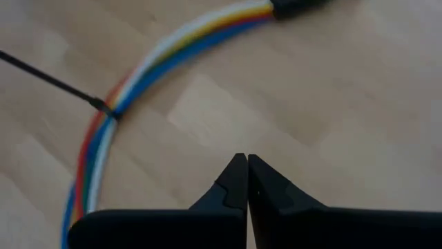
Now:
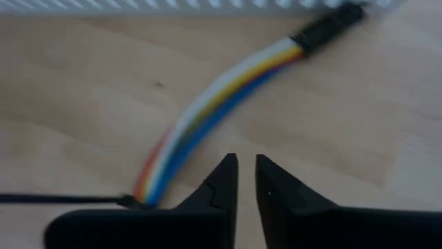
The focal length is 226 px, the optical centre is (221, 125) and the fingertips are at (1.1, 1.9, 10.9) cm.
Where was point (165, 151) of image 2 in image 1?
[139, 71]
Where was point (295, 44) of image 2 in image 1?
[269, 2]
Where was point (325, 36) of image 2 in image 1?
[300, 2]
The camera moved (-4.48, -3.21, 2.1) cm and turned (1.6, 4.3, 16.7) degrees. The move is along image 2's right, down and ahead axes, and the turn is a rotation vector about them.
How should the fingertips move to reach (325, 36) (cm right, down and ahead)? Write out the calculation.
In image 1: (300, 2)
Lens distortion: small
With the camera's turn undone = (300, 2) rotated by (-1.6, -4.3, -16.7) degrees = (244, -2)
Disparity in x = 244 - 325 = -81 px
Pixels from centre = 244 - 221 = 23 px
Depth = (focal length * move right - pixels from centre * move ahead) / disparity = (226 * (-4.48) - 23 * 2.1) / (-81) = (-1012.48 - 48.3) / (-81) = -1060.78 / (-81) = 13.1 cm
Right of the camera = (x - centre x) * depth / focal length = (325 - 221) * 13.1 / 226 = 6.0 cm
Down from the camera = (y - centre y) * depth / focal length = (36 - 125) * 13.1 / 226 = -5.2 cm
Offset = (right, down, depth) - fingertips = (6.0, -5.2, 13.1) - (1.1, 1.9, 10.9) = (4.9, -7.1, 2.2) cm
Between the fingers? no
